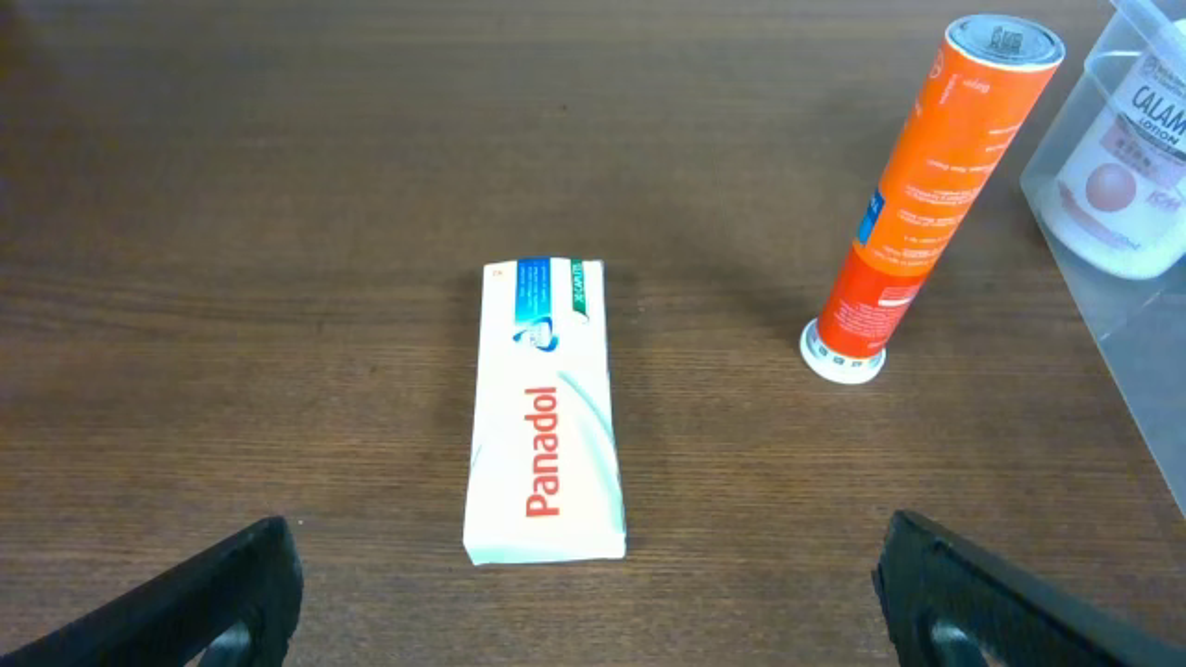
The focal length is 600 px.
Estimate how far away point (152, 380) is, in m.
0.258
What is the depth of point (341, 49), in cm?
44.0
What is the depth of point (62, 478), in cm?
23.0
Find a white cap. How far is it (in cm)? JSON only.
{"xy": [842, 369], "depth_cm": 24.9}
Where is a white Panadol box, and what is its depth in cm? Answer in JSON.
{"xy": [545, 515], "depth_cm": 19.1}
